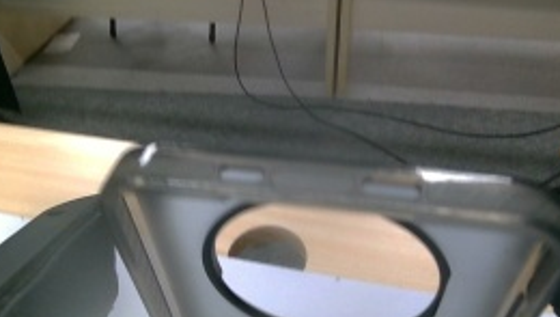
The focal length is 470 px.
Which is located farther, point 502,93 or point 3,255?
point 502,93

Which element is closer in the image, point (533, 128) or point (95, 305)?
point (95, 305)

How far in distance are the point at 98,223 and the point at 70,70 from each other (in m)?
1.921

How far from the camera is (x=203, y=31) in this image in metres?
1.961

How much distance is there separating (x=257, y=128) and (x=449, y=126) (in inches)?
23.96

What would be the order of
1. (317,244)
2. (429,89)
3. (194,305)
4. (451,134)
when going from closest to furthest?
(194,305) < (317,244) < (451,134) < (429,89)

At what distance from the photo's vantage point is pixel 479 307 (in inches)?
3.64

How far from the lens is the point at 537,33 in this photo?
50.68 inches

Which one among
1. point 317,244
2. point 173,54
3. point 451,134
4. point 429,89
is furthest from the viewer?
point 173,54

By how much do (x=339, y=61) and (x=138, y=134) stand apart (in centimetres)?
67.8

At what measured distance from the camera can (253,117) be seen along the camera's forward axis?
5.100 ft

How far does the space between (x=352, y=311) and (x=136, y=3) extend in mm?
1400

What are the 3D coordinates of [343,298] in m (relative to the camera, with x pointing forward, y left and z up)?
(0.244, -0.034, -0.074)

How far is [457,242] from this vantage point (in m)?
0.067

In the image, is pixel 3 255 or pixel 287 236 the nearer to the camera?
pixel 3 255

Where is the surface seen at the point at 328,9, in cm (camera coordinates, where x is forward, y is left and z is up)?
(134.6, -13.8, 42.0)

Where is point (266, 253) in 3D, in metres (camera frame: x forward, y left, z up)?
(0.299, 0.009, -0.061)

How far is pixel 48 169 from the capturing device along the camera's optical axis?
363 mm

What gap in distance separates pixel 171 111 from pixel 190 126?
4.56 inches

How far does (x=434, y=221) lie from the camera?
0.076 metres

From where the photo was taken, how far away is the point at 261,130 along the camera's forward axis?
4.940 feet

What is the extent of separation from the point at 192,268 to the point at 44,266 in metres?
0.025

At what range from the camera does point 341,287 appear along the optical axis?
25.0cm
